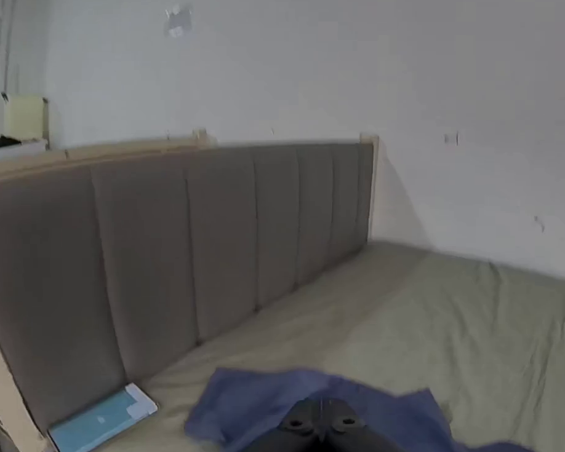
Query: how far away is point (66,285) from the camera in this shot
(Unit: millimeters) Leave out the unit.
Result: 381
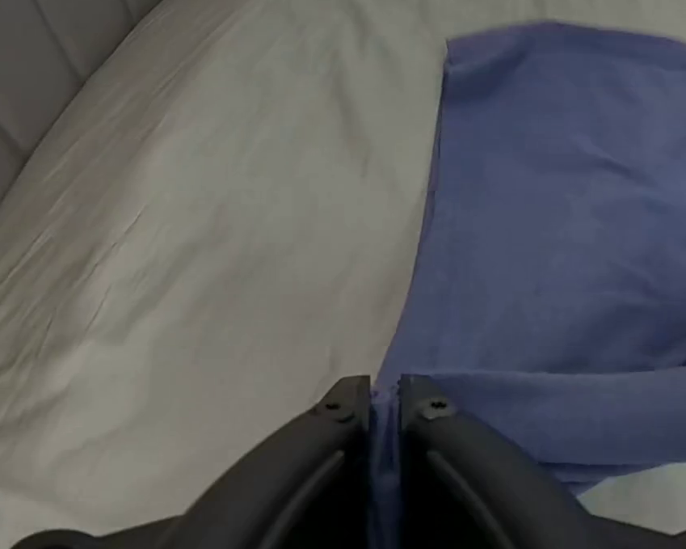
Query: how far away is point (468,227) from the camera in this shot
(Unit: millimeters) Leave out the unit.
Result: 285
